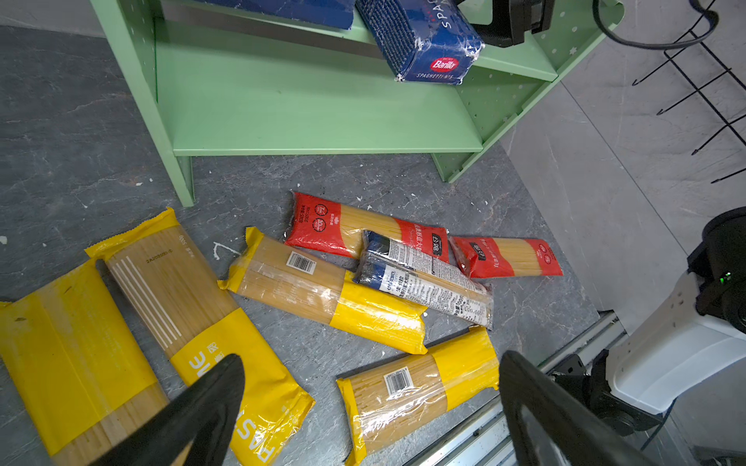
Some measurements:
If someone blew on the PASTATIME yellow bag at (76, 363) from the side facing away from the middle of the photo, which way would it drift in the image, right or left?
1. right
2. left
Answer:
1
When adding a border on one side to centre the PASTATIME yellow bag at (76, 363), which side is left without a border, right or left?
1. left
2. right
Answer:
2
